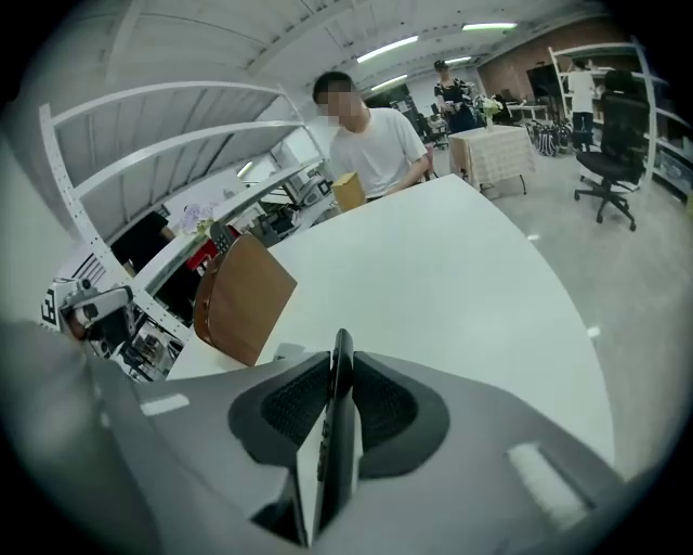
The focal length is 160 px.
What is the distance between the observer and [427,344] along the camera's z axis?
0.118 m

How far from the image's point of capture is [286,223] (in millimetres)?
1046

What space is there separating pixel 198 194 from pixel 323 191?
390.2cm

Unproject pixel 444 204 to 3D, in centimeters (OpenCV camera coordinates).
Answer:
(17.2, -11.7, 24.3)

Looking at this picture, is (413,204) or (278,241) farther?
(278,241)

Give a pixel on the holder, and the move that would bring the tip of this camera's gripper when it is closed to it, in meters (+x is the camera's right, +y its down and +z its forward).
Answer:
[239,299], offset (-0.128, -0.018, 0.085)

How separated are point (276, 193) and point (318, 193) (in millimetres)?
4121

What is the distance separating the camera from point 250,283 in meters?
0.208

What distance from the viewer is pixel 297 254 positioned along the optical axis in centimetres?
40.3

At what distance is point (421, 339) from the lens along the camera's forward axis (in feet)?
0.404

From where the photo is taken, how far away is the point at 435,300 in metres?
0.141

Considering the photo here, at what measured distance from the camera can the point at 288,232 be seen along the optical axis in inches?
42.51

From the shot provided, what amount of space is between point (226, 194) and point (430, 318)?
15.782ft

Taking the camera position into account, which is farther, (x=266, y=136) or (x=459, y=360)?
(x=266, y=136)

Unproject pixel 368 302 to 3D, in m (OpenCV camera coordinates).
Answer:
(0.028, 0.034, 0.181)

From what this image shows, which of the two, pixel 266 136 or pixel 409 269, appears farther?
pixel 266 136

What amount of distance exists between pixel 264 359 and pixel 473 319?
23.8 cm

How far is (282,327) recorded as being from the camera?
0.223 metres
